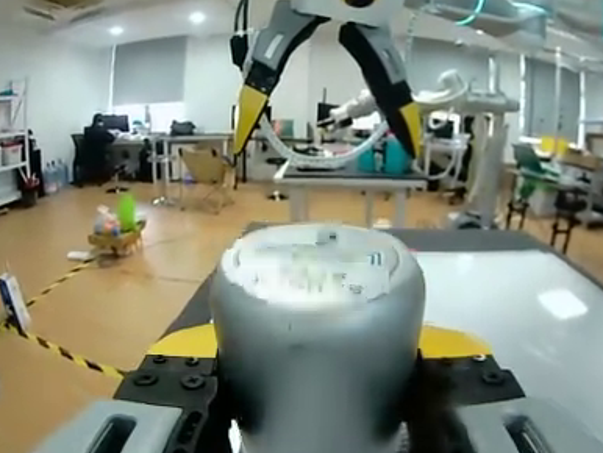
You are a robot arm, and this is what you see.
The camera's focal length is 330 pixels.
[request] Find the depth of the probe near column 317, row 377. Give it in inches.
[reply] 2.5 in.
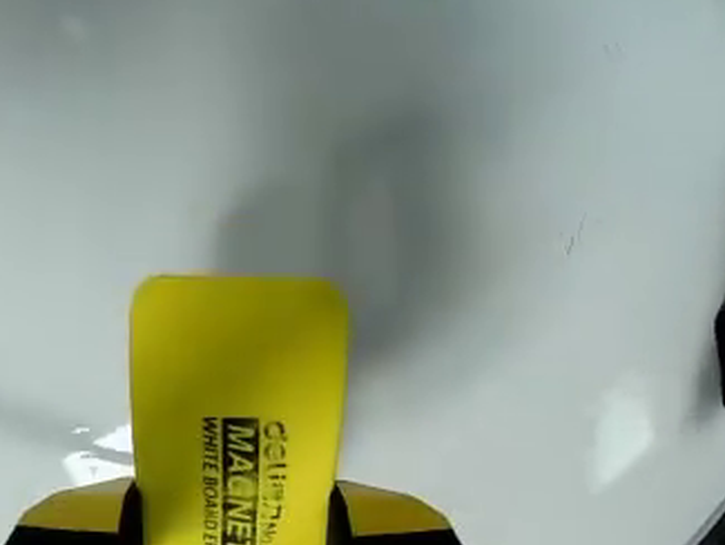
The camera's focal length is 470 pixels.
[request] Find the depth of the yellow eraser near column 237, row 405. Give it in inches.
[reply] 3.5 in.
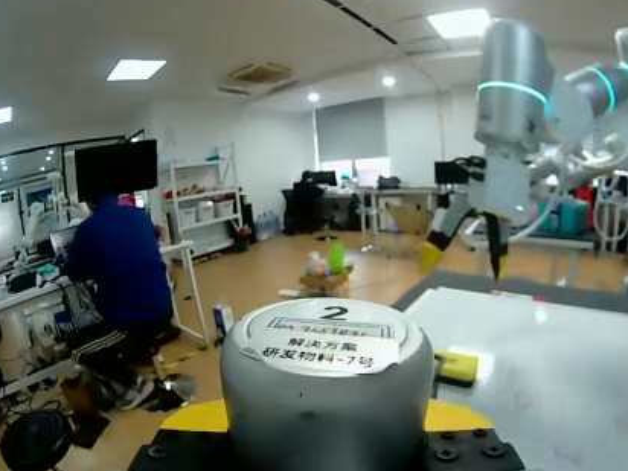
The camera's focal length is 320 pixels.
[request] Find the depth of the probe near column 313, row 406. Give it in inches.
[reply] 2.3 in.
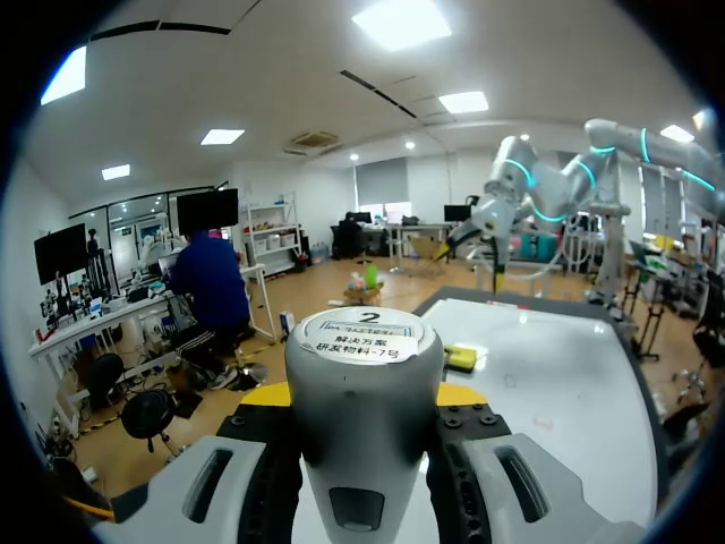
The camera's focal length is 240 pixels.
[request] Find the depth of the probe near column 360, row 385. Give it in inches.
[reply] 2.3 in.
